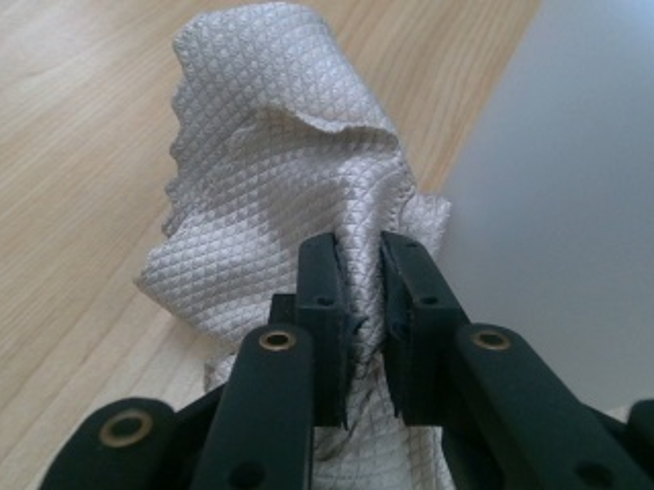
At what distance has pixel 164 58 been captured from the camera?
0.21m

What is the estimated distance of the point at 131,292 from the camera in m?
0.16

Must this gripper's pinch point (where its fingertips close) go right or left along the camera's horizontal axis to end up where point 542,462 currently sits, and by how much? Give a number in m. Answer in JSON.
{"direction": "right", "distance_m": 0.017}

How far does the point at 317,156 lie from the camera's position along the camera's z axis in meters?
0.09

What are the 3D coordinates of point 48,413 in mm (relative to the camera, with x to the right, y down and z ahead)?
(-87, 52, 134)

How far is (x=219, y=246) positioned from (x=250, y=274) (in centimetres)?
1.0

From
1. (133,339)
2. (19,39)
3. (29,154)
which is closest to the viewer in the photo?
(133,339)

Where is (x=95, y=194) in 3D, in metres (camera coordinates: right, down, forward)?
(-0.092, -0.020, 0.173)

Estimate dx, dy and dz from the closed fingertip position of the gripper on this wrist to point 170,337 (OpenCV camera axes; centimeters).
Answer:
(-5.9, 2.4, 3.6)

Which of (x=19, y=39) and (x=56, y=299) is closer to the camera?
(x=56, y=299)

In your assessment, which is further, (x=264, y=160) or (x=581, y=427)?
(x=264, y=160)

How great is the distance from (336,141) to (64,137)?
0.15 meters

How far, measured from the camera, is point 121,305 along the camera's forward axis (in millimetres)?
153

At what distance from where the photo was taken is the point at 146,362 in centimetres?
14.5

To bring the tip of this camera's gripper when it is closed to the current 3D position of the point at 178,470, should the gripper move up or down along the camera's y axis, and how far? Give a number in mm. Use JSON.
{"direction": "down", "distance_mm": 22}

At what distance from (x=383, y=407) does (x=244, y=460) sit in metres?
0.04

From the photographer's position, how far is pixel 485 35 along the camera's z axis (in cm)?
24.8

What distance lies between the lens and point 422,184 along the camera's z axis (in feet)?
0.63

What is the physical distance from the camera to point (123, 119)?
0.632ft

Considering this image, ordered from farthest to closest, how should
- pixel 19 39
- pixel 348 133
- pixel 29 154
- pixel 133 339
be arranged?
pixel 19 39
pixel 29 154
pixel 133 339
pixel 348 133

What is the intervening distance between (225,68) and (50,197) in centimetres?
12.0

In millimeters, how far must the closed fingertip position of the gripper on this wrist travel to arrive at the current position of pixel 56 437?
104

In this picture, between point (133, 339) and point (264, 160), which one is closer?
point (264, 160)

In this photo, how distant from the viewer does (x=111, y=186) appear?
175mm

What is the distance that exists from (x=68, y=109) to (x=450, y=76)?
0.602 ft

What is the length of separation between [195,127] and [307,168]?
28mm

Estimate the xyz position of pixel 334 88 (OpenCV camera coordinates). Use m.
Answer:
(0.001, -0.032, 0.091)
